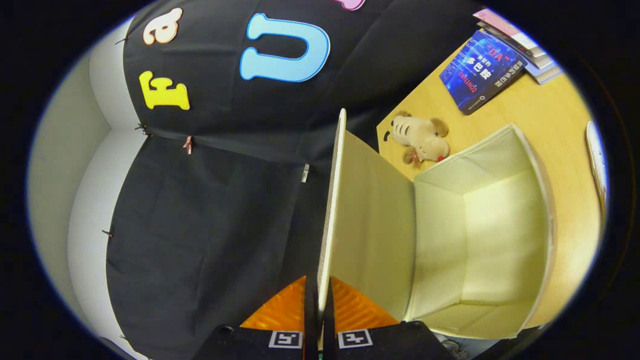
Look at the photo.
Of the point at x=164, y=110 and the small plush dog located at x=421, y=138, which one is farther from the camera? point at x=164, y=110
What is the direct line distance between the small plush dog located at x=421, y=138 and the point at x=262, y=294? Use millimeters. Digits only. 948
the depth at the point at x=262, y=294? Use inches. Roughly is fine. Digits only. 30
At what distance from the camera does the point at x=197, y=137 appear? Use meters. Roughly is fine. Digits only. 1.05
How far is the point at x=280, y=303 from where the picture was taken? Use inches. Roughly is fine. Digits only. 4
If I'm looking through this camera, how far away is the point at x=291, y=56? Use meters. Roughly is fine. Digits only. 0.59
